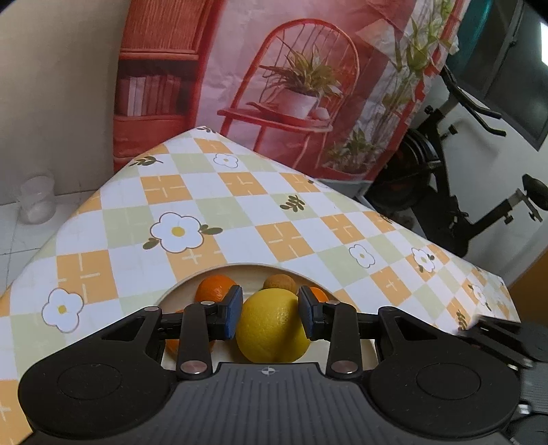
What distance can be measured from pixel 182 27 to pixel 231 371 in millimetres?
626

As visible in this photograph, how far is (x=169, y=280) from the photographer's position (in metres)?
0.213

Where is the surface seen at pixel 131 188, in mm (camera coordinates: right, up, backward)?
(-166, 51, -274)

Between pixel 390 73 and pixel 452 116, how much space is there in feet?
2.446

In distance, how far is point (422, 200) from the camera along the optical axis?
1.221 m

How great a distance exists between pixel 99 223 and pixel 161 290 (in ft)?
0.339

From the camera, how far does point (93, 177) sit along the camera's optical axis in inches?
33.08

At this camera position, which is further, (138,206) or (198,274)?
(138,206)

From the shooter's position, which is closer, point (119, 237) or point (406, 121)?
point (119, 237)

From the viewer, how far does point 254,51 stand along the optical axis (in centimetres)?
54.0

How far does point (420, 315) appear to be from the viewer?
0.290 meters

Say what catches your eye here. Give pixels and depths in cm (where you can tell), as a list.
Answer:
- lemon (271,326): 14.3 cm
- small brown fruit (279,283)
- counter (212,192): 32.1 cm

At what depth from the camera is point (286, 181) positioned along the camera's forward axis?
40.6 cm

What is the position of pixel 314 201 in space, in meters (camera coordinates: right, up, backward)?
(0.070, 0.046, -0.391)

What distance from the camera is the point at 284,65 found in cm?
60.9

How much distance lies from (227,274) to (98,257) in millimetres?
124

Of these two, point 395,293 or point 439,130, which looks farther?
point 439,130

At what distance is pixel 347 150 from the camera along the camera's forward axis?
102.8 centimetres
